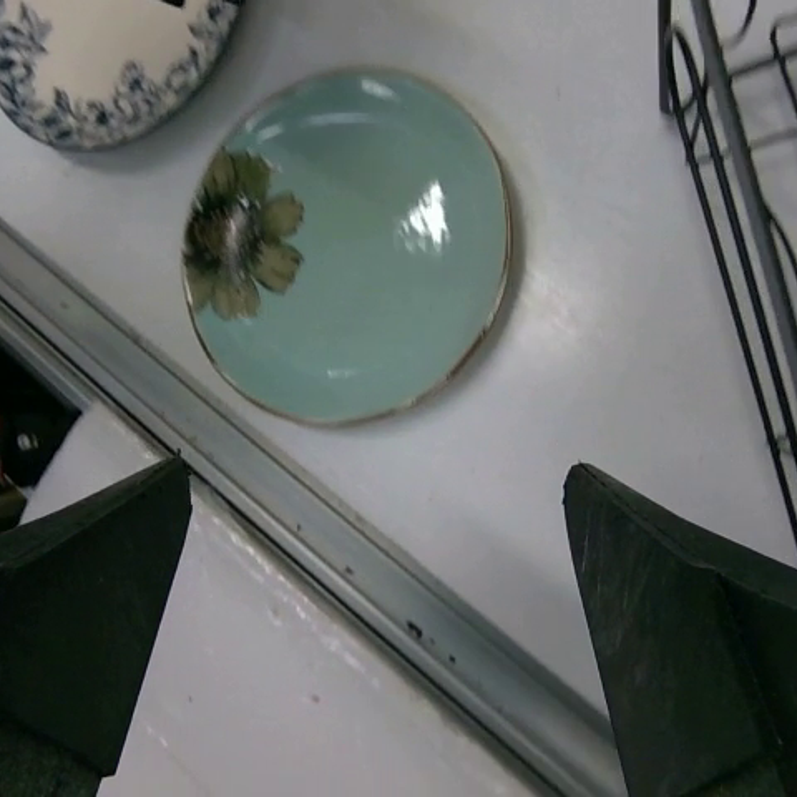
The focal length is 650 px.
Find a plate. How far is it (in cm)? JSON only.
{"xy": [346, 244], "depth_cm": 37.5}
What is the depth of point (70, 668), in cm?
9.7
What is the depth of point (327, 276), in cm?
37.8
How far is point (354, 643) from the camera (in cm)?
37.1
